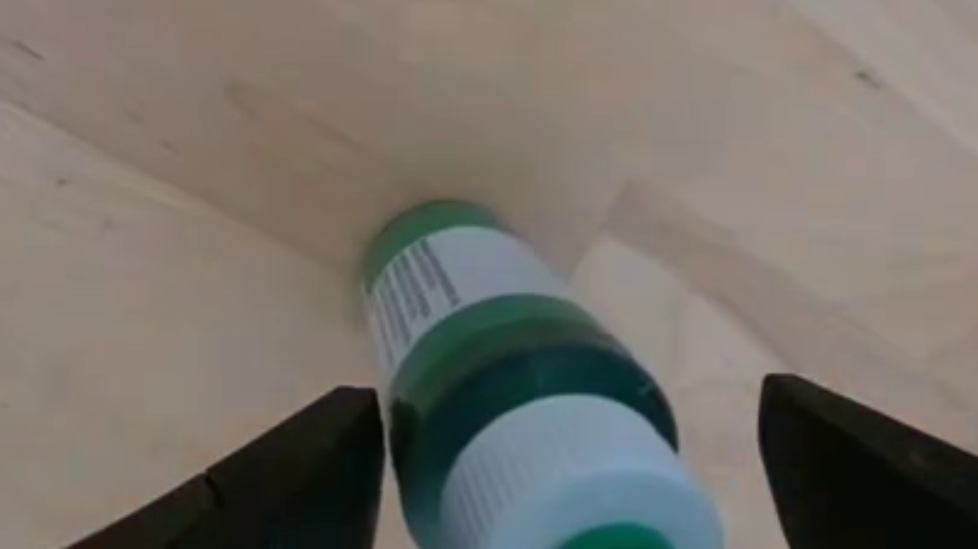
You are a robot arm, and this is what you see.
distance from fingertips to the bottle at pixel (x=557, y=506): 0.03m
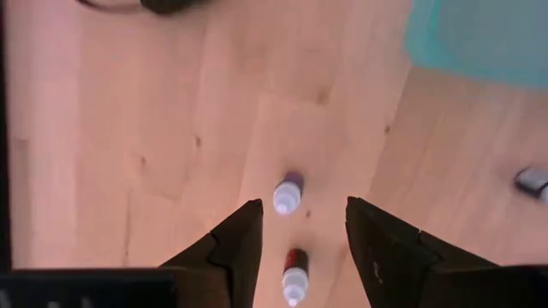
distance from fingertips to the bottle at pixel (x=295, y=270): 0.12m
